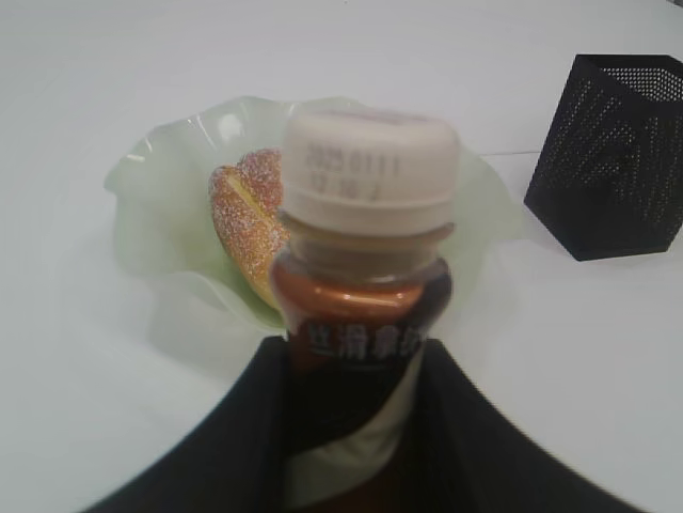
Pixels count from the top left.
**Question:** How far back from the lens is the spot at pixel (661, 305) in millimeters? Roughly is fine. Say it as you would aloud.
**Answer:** Three hundred twelve millimetres

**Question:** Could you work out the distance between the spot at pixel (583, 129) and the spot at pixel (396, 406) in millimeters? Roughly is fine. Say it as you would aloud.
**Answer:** Two hundred seventy-nine millimetres

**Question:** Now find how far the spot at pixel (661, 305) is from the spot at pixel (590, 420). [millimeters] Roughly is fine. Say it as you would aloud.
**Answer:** One hundred ten millimetres

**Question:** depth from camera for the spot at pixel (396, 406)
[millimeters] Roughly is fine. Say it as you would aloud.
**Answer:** Ninety-nine millimetres

